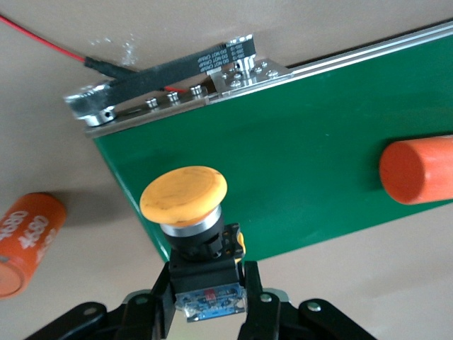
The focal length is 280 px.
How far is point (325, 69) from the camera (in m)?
0.17
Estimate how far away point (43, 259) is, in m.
0.29
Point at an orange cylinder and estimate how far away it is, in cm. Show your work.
Position in the image: (415, 166)
Edge pixels: (414, 140), (422, 202)
Size in the image = sqrt((422 - 414)**2 + (202 - 140)**2) = 63 px
Actual size ~ 4.4 cm
Distance from the camera = focal length * actual size / size in the image = 280 * 4.4 / 63 = 19.6 cm
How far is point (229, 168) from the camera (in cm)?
19.3
